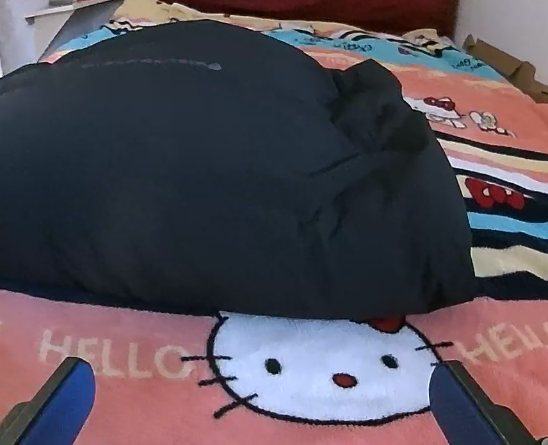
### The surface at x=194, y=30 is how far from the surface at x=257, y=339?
Measured point to point, the surface at x=257, y=339 and the surface at x=194, y=30 are 27.6 centimetres apart.

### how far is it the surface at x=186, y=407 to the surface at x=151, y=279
distance from the surface at x=186, y=407 to the surface at x=151, y=279 is roughly 8.3 centimetres

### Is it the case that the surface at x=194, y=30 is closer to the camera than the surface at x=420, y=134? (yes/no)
no

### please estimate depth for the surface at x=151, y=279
The depth of the surface at x=151, y=279 is 23.5 centimetres.

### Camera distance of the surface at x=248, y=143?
The depth of the surface at x=248, y=143 is 24.3 centimetres.

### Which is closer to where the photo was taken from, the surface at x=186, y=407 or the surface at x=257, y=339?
Of the surface at x=186, y=407 and the surface at x=257, y=339, the lower depth value goes to the surface at x=186, y=407.

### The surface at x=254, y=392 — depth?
The range from the camera to the surface at x=254, y=392 is 20.2 centimetres.

